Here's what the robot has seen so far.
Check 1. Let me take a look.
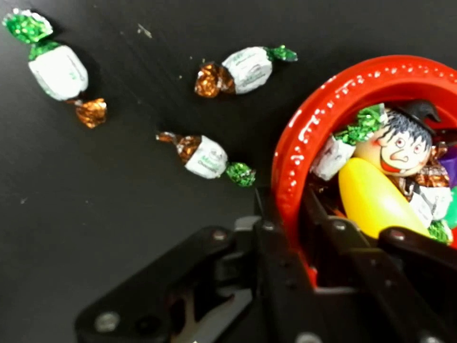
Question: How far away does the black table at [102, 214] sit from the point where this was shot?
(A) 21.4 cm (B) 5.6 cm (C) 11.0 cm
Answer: (A)

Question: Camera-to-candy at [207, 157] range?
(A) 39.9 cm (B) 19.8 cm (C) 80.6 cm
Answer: (B)

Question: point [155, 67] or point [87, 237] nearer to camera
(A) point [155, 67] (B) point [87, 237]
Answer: (A)

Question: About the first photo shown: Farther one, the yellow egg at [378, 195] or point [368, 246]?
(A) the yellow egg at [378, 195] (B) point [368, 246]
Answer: (A)

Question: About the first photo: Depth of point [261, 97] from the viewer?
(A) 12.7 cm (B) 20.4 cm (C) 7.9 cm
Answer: (B)

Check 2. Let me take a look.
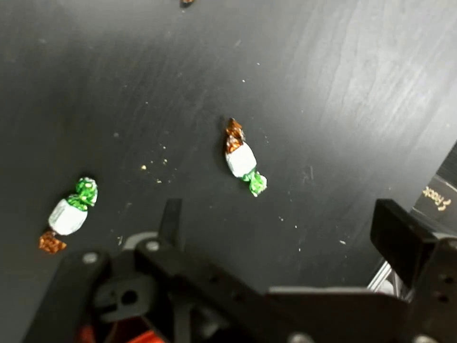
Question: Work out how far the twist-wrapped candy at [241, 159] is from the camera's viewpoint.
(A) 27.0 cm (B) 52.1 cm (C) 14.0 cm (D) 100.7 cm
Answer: (A)

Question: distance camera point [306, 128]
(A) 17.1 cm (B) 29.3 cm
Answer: (B)

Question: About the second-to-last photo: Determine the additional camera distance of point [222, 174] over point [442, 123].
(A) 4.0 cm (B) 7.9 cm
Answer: (A)

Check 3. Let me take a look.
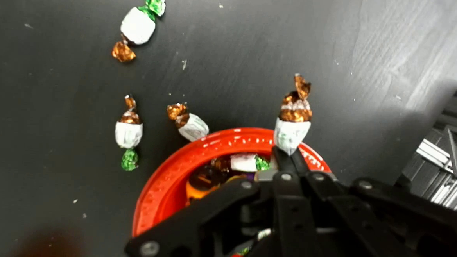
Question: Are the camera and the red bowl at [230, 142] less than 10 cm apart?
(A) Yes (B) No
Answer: (B)

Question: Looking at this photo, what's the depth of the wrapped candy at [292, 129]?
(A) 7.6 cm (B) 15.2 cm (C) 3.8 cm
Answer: (B)

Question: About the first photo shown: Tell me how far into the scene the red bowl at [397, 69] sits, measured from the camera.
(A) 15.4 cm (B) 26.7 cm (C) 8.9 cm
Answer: (A)

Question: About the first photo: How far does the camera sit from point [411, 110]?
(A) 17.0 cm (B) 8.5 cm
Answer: (A)

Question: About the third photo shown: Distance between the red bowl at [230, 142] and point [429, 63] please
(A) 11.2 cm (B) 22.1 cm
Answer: (B)

